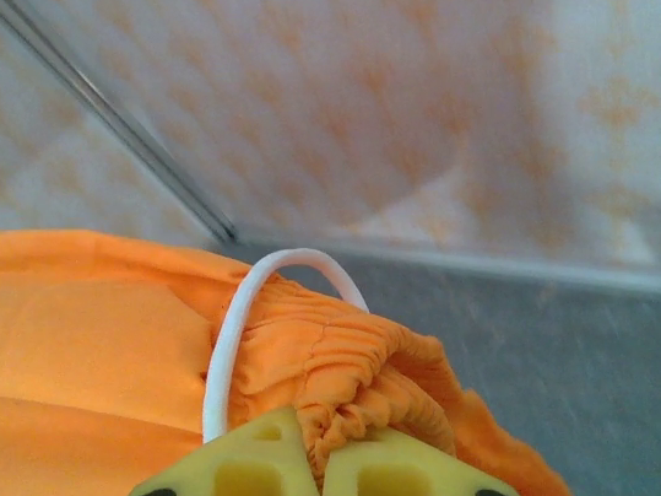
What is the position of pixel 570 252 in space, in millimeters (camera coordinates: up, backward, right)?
(-5, -570, 286)

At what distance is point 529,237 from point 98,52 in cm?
59.8

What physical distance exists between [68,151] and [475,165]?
1.818 ft

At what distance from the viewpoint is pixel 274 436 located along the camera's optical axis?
0.261ft

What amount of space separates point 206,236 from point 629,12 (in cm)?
72.8

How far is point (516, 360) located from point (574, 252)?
0.150m

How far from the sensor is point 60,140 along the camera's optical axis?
66.5cm

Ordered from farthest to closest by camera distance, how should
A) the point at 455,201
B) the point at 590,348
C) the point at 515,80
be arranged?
1. the point at 455,201
2. the point at 590,348
3. the point at 515,80

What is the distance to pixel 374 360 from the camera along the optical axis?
0.092 m

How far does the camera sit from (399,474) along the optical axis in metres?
0.071

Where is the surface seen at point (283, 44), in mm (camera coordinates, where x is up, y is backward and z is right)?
(205, -486, -47)

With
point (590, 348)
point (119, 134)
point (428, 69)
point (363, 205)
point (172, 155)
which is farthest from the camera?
point (172, 155)

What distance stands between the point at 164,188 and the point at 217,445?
0.791m

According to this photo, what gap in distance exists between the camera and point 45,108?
0.645 meters

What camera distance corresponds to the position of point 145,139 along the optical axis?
745 millimetres

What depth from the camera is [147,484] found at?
6.4cm

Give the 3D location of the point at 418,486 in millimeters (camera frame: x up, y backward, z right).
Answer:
(-35, -70, 13)

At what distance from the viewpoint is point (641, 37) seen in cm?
34.3

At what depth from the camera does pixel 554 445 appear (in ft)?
1.529

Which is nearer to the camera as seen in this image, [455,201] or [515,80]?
[515,80]

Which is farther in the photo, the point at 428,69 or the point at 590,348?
the point at 590,348

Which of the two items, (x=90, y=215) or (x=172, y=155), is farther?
(x=172, y=155)

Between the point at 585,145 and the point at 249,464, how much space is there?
18.11 inches
